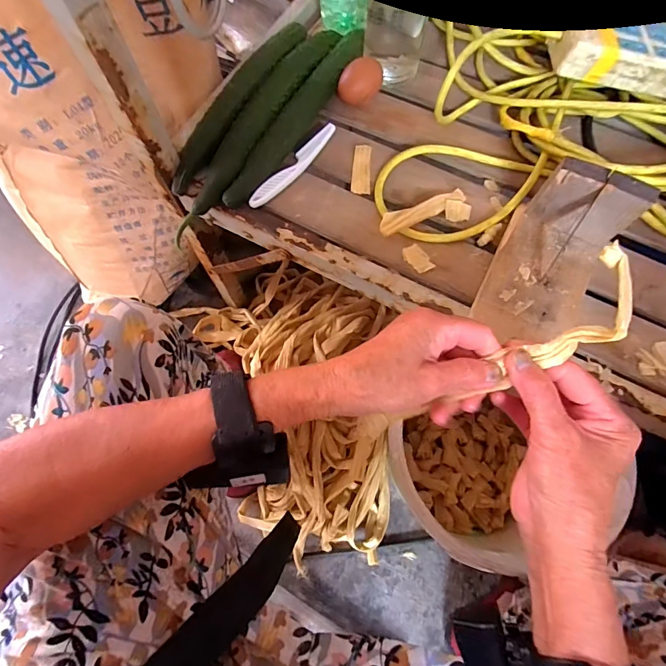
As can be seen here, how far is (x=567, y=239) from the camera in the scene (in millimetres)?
383

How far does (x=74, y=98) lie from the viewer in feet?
1.401

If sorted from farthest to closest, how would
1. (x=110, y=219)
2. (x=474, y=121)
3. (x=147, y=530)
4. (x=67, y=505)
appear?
(x=110, y=219) → (x=474, y=121) → (x=147, y=530) → (x=67, y=505)

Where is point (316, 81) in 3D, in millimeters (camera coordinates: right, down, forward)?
(-19, -281, 443)

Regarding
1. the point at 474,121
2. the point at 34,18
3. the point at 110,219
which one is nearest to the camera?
the point at 34,18

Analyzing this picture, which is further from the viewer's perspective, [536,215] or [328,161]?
[328,161]

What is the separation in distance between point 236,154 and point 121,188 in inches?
9.20

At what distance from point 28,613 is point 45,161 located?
1.628 ft

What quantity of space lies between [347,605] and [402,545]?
0.391 feet

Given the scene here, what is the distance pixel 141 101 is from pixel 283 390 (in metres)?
0.301

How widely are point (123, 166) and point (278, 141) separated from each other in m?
0.209

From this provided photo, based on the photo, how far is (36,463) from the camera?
21.3 cm

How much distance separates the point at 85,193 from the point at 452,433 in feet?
2.066

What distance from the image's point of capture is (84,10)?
276 mm

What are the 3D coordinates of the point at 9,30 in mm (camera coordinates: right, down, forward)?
(-298, -278, 365)

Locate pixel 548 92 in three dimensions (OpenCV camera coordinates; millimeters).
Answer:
(245, -273, 450)

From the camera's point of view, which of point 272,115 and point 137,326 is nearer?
point 137,326

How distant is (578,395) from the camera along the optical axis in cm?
24.6

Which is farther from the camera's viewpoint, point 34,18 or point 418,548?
point 418,548

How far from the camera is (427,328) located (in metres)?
0.241

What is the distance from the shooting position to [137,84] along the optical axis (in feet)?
1.110

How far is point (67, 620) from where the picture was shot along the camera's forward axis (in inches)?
9.78

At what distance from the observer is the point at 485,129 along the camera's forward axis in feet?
1.545
